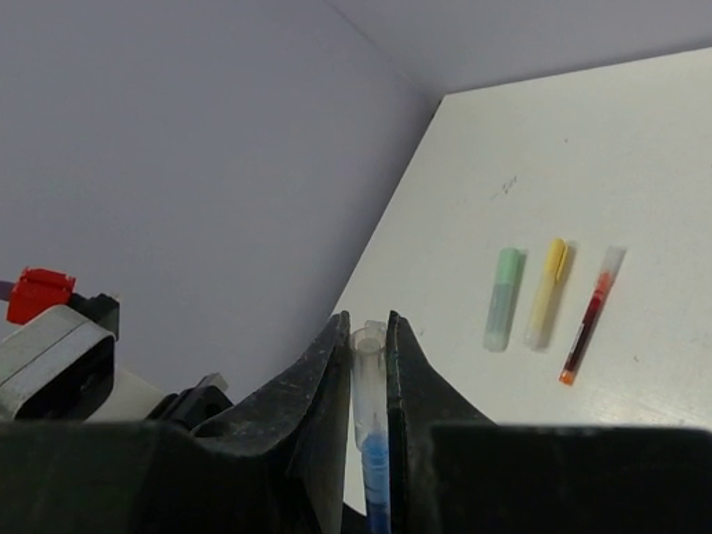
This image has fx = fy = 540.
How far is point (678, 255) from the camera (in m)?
0.477
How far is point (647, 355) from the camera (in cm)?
45.6
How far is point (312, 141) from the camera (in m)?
0.853
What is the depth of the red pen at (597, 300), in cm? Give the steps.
True span: about 14.2 cm
Edges: (566, 384), (617, 247)
Span in pixels = sqrt((617 - 566)^2 + (384 - 247)^2) = 146 px
Distance from the camera = focal length * true span / span in pixels = 540 * 14.2 / 146 = 52.5 cm
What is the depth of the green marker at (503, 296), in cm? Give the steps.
True span: about 11.7 cm
Edges: (493, 351), (513, 248)
Span in pixels = sqrt((513 - 493)^2 + (351 - 248)^2) = 105 px
Distance from the camera = focal length * true span / span in pixels = 540 * 11.7 / 105 = 60.2 cm
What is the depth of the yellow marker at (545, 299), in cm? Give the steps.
True span: about 11.6 cm
Edges: (532, 349), (561, 241)
Span in pixels = sqrt((561 - 532)^2 + (349 - 241)^2) = 112 px
Distance from the camera = focal length * true span / span in pixels = 540 * 11.6 / 112 = 55.9 cm
